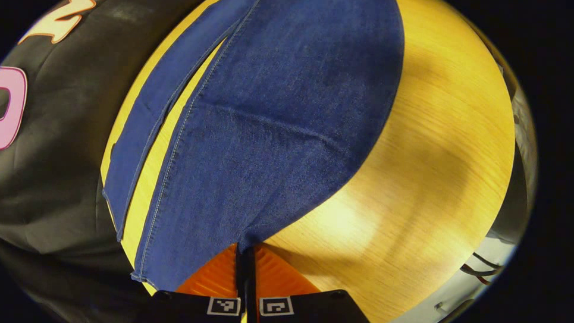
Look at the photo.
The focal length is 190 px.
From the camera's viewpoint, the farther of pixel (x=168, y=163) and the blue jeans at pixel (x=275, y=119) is pixel (x=168, y=163).
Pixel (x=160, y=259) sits 18 centimetres from the camera.
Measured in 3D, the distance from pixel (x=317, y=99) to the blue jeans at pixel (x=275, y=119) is 4 centimetres.
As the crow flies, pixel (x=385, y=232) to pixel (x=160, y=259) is 26 centimetres.
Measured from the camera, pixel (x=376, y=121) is 12 centimetres away.
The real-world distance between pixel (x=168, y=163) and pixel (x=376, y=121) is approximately 22 centimetres.
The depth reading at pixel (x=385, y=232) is 10 centimetres.
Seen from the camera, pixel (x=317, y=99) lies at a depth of 14 centimetres.
